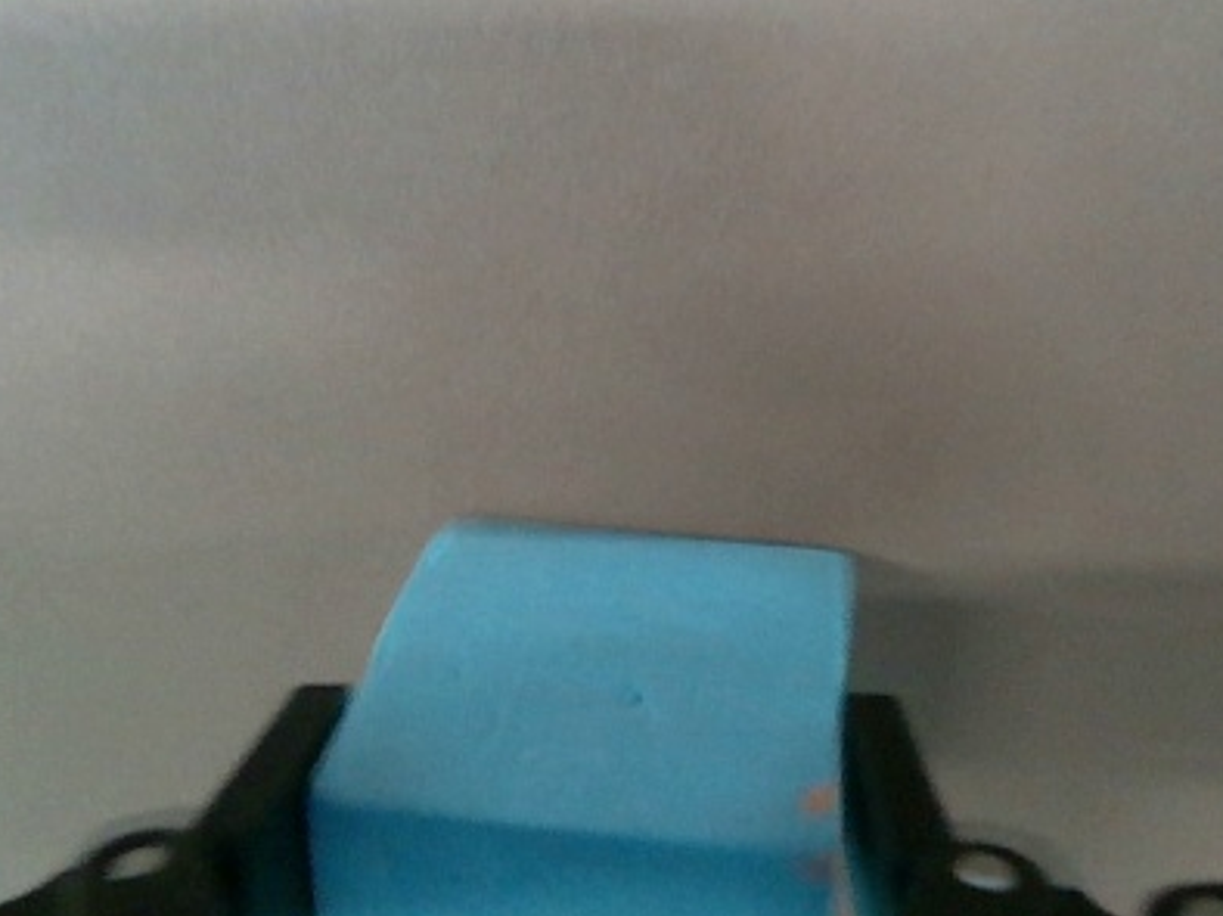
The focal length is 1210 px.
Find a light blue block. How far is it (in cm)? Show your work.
Location: (575, 811)
Endpoints: (315, 785), (836, 812)
Apparent size = √((836 − 315)² + (812 − 785)²) = 522 px
True size ≈ 5.5 cm
Depth = focal length × true size ÷ apparent size = 1210 × 5.5 ÷ 522 = 12.7 cm
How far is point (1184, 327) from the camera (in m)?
0.151
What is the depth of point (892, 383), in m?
0.160
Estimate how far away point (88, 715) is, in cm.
20.7
